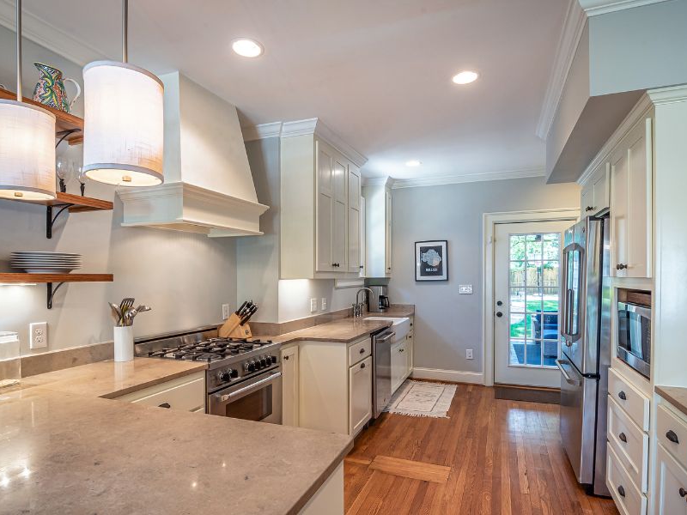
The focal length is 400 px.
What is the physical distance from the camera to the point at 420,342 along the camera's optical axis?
5190mm

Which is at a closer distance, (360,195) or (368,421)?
(368,421)

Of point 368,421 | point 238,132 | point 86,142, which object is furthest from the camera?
point 368,421

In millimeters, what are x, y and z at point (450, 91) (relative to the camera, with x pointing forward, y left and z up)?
(2674, -715, 1109)

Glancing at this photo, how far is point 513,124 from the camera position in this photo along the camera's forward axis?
10.7 ft

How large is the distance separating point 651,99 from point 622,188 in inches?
22.4

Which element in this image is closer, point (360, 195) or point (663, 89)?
point (663, 89)

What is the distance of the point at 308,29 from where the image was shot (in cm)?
201

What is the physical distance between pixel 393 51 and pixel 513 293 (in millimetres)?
3492

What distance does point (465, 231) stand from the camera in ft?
16.4

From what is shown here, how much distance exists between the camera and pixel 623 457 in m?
2.07

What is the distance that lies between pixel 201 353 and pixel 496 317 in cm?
360

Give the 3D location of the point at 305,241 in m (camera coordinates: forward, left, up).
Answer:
(3.28, 0.31, 0.13)

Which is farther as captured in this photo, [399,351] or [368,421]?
[399,351]

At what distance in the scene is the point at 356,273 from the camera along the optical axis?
4209 mm

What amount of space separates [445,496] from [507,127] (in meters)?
2.81

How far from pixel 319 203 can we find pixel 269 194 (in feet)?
1.41

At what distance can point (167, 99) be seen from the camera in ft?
8.04

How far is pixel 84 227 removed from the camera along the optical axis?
7.25ft

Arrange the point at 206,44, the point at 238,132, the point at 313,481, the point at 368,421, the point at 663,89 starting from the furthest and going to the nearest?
the point at 368,421 > the point at 238,132 > the point at 206,44 > the point at 663,89 > the point at 313,481

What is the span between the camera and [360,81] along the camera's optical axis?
2532mm

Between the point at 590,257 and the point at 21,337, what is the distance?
3107mm

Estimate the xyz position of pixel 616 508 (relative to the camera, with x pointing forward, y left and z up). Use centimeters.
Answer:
(238, -163, -150)
